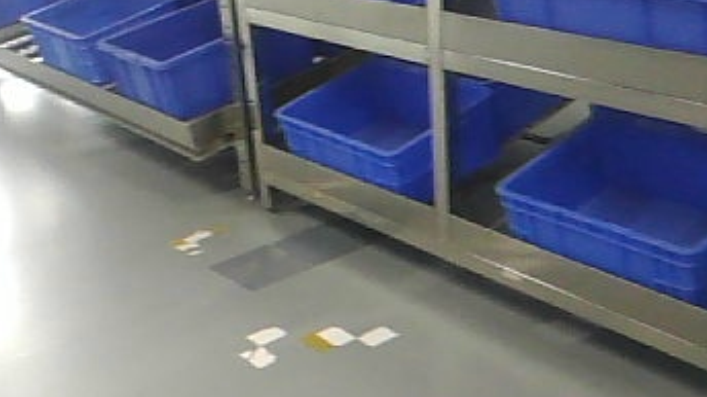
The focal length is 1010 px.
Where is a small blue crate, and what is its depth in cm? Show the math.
Location: (85, 17)
Opposite edges: (43, 59), (174, 5)
Apparent size = √((174 - 43)² + (59 - 5)²) = 142 px
Physical size ≈ 40.6 cm
Depth = focal length × physical size / apparent size = 1010 × 40.6 / 142 = 288.8 cm
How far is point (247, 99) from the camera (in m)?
2.456
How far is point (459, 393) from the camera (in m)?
1.790
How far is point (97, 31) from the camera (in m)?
2.760
